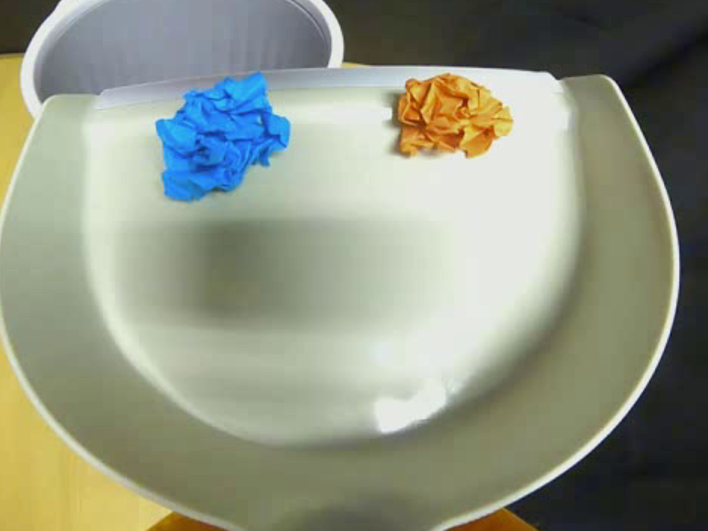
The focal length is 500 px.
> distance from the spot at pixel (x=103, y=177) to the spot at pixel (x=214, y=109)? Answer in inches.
2.1 in or so.
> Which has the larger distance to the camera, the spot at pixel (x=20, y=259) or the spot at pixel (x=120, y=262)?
That would be the spot at pixel (x=120, y=262).
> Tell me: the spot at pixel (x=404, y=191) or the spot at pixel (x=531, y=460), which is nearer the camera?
the spot at pixel (x=531, y=460)
